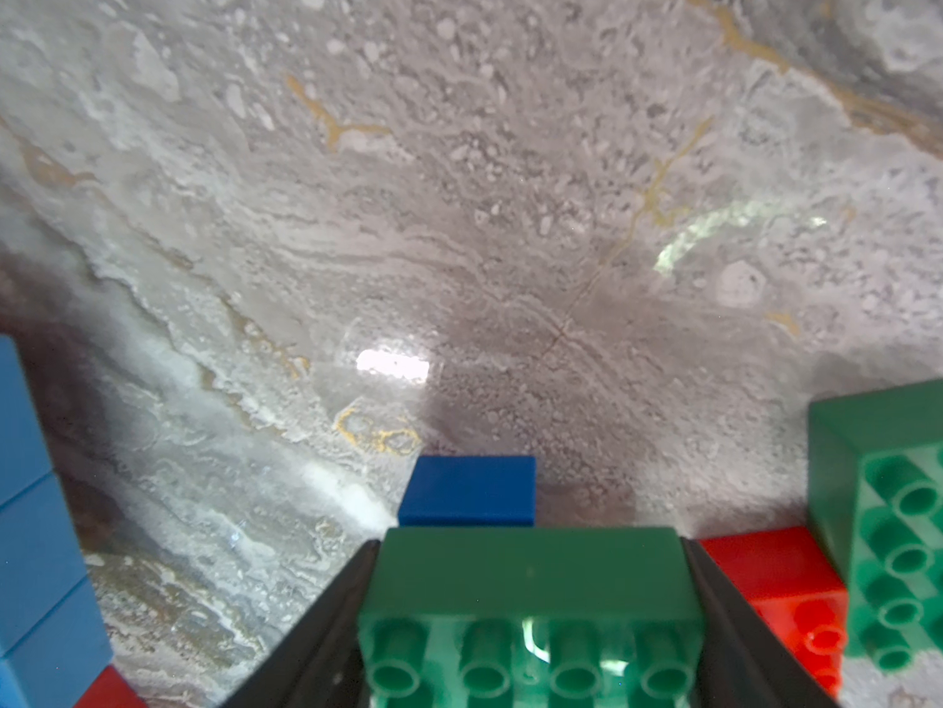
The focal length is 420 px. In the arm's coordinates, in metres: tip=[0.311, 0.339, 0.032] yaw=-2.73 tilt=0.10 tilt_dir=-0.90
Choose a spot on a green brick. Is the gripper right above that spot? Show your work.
Green brick: at (527, 598)
Where the gripper would land: (528, 565)
Error right in the image ~ 0.001 m
Error up in the image ~ 0.009 m, ignoring height (the point only appears below the landing spot because of the viewpoint)
Image right, in the arm's axes = (cos(yaw), sin(yaw)) = (cos(-2.73), sin(-2.73)) = (-0.916, -0.400)
Image up, in the arm's axes = (-sin(yaw), cos(yaw)) = (0.400, -0.916)
Move = error right * image right + error up * image up = 0.001 * (-0.916, -0.400) + 0.009 * (0.400, -0.916) = (0.003, -0.009) m
Target = tip + move = (0.311, 0.339) + (0.003, -0.009) = (0.314, 0.330) m
Distance to move = sqrt(0.003**2 + (-0.009)**2) = 0.009 m
Lined up (within 0.02 m)? 0.009 < 0.02, so yes
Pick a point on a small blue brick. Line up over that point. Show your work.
Small blue brick: at (466, 490)
Where the gripper would land: (528, 565)
Error right in the image ~ -0.015 m
Error up in the image ~ 0.010 m
Image right, in the arm's axes = (cos(yaw), sin(yaw)) = (cos(-2.73), sin(-2.73)) = (-0.916, -0.400)
Image up, in the arm's axes = (-sin(yaw), cos(yaw)) = (0.400, -0.916)
Move = error right * image right + error up * image up = -0.015 * (-0.916, -0.400) + 0.010 * (0.400, -0.916) = (0.018, -0.003) m
Target = tip + move = (0.311, 0.339) + (0.018, -0.003) = (0.329, 0.336) m
Distance to move = sqrt(0.018**2 + (-0.003)**2) = 0.018 m
Lined up already (within 0.02 m)? 0.018 < 0.02, so yes
